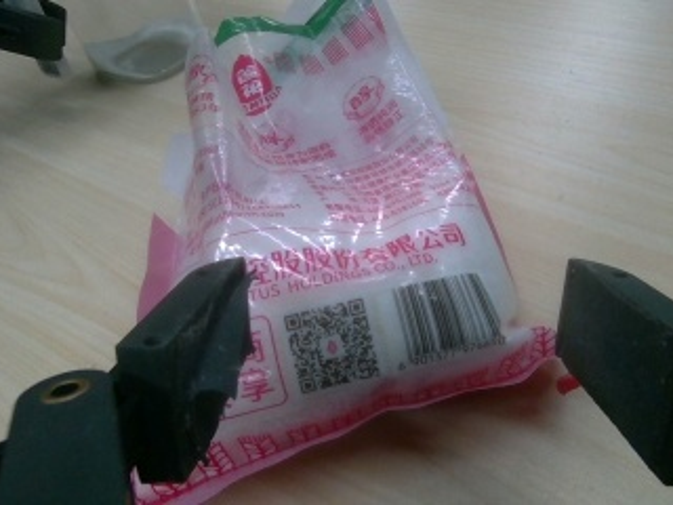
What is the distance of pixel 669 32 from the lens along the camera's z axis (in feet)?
0.989

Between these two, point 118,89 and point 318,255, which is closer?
point 318,255

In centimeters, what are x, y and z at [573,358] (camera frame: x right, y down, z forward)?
(5.0, 2.2, 9.3)

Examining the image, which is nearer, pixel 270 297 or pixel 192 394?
pixel 192 394

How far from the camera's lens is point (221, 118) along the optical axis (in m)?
0.178

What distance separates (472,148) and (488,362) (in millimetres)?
145

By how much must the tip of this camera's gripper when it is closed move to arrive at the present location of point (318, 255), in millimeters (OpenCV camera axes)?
(-20, -6, 17)

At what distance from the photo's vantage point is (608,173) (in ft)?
0.709

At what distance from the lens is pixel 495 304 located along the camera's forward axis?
5.03 inches

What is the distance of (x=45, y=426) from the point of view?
56 mm

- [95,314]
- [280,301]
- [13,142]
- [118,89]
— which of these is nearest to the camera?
[280,301]

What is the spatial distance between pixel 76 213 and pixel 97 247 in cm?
3.2

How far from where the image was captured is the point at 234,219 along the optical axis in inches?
5.37

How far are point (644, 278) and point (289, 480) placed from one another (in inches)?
6.04

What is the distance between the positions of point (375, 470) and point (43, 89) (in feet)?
1.158

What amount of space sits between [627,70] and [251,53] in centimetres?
23.3

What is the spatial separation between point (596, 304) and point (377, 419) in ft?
0.295

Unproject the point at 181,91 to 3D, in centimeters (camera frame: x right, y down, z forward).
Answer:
(-10.4, -10.9, 31.4)

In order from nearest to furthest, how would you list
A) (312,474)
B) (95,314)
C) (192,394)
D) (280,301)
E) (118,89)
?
(192,394) → (280,301) → (312,474) → (95,314) → (118,89)

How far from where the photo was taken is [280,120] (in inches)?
7.44

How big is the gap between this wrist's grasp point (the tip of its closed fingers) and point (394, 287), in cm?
1.2

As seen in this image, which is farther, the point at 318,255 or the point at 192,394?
the point at 318,255

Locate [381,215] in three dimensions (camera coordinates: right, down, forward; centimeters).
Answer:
(1.4, -1.1, 14.3)

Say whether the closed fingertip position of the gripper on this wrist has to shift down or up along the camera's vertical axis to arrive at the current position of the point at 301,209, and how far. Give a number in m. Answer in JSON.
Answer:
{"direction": "up", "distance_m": 0.020}

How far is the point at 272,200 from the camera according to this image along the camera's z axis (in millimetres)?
148

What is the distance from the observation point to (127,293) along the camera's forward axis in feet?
0.658

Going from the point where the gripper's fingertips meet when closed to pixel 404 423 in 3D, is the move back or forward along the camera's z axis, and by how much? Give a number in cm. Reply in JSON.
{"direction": "forward", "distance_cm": 3.9}
